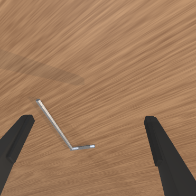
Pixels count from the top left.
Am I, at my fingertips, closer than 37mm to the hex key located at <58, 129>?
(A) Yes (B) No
B
